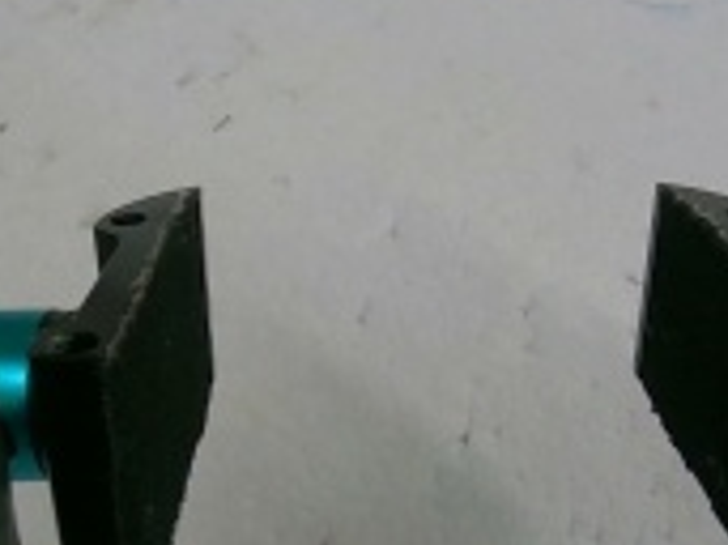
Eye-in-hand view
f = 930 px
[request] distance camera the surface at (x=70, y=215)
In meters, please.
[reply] 0.173 meters.
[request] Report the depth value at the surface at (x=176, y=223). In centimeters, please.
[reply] 10.2 centimeters.
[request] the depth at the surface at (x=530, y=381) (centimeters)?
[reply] 15.3 centimeters.
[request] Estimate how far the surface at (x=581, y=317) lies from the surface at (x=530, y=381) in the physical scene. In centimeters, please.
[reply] 1.6 centimeters.
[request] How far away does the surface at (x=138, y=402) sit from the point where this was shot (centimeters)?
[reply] 8.4 centimeters.
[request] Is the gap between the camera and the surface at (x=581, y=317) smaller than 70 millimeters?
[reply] No.
